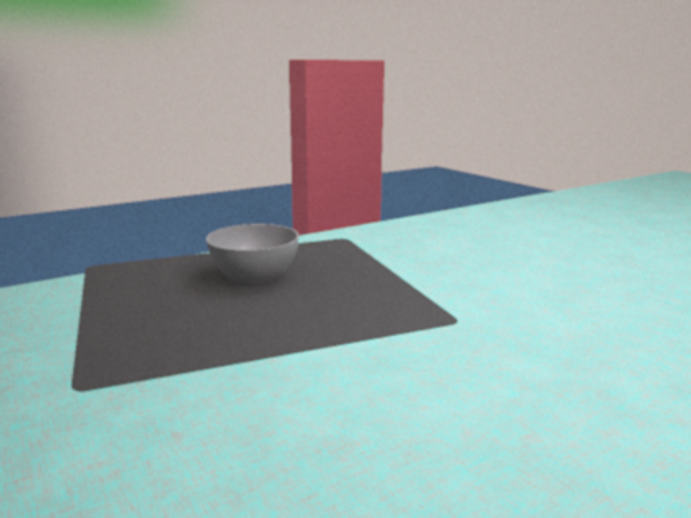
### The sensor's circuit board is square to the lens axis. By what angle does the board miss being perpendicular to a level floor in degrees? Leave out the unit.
19

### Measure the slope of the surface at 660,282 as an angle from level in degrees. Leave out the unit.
0

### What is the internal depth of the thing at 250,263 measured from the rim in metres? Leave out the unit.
0.060

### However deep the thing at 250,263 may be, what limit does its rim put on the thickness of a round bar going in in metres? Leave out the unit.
0.124

